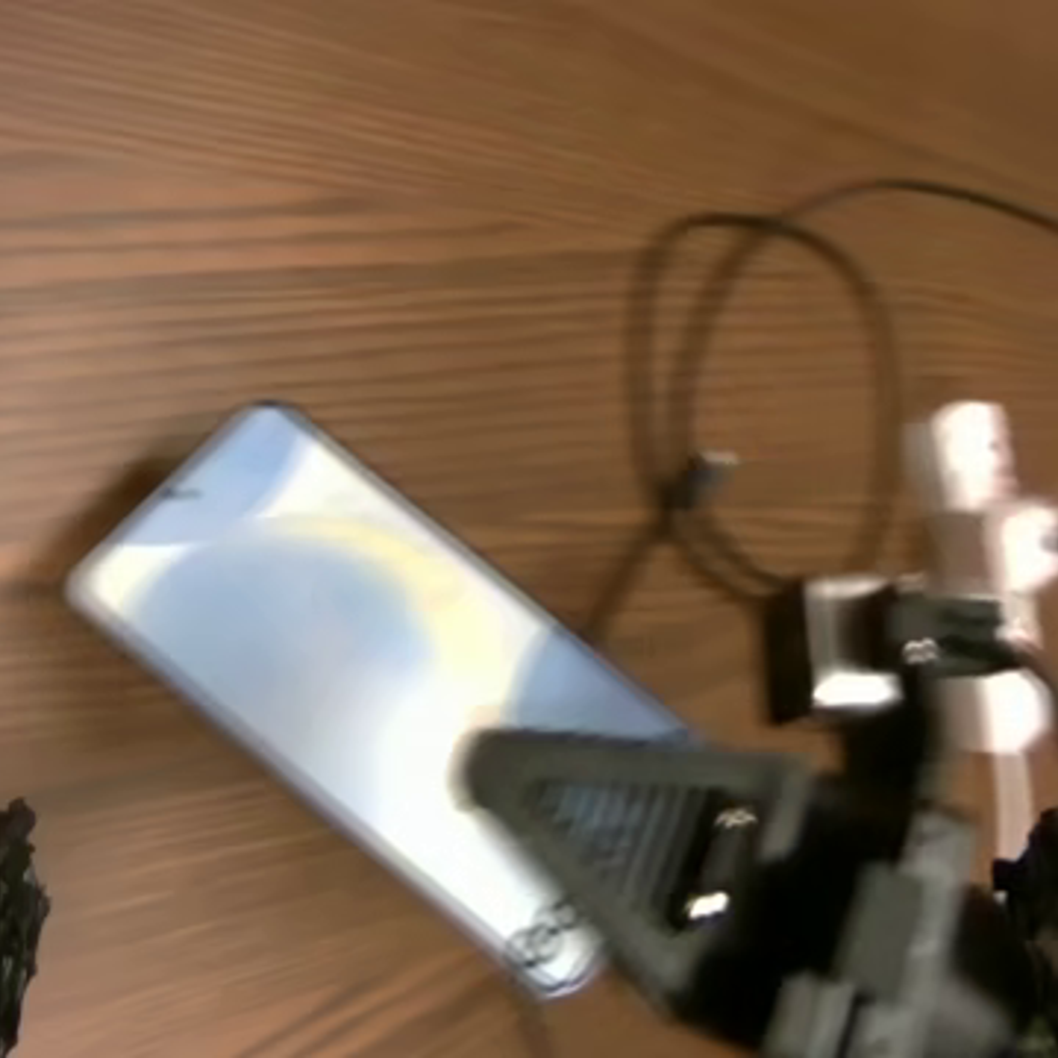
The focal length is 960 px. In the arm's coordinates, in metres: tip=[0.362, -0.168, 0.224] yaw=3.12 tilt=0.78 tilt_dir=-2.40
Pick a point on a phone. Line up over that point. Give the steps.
Phone: pixel (312, 612)
Where the gripper would land: (42, 672)
Gap right in the image: about 0.047 m
Gap up in the image: about 0.020 m
Image right, in the arm's axes = (cos(yaw), sin(yaw)) = (cos(3.12), sin(3.12)) = (-1.000, 0.022)
Image up, in the arm's axes = (-sin(yaw), cos(yaw)) = (-0.022, -1.000)
Move = gap right * image right + gap up * image up = 0.047 * (-1.000, 0.022) + 0.020 * (-0.022, -1.000) = (-0.047, -0.019) m
Target = tip + move = (0.362, -0.168) + (-0.047, -0.019) = (0.315, -0.187) m
Length of the move = sqrt((-0.047)^2 + (-0.019)^2) = 0.051 m
Lined up before the move (within 0.02 m)? 0.051 >= 0.02, so no
